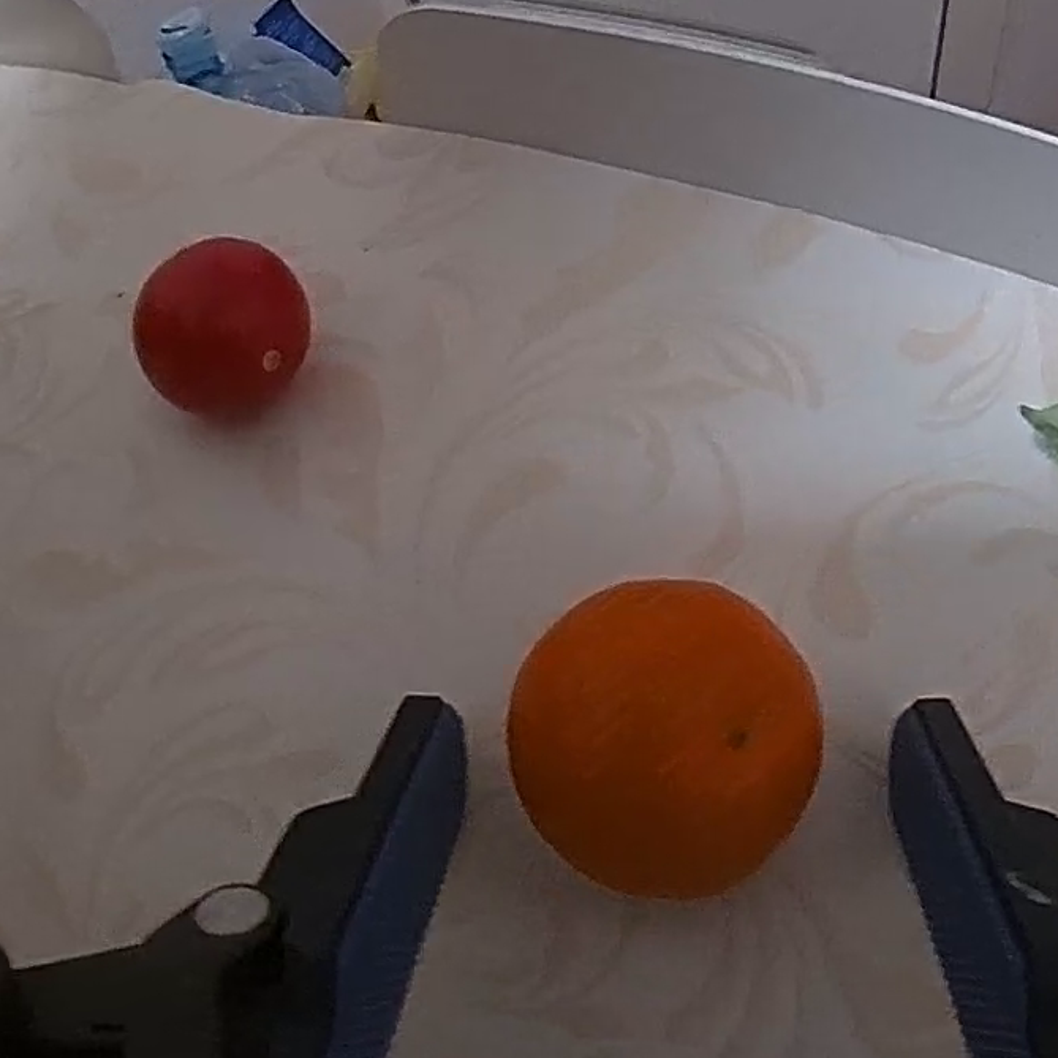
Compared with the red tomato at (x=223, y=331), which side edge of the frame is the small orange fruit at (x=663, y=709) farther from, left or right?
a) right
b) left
b) left
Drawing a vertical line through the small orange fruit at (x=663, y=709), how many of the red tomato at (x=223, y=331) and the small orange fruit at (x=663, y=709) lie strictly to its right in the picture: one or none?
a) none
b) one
a) none
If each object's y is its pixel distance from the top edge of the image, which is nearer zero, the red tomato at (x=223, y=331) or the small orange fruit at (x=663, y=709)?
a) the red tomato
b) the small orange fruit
a) the red tomato
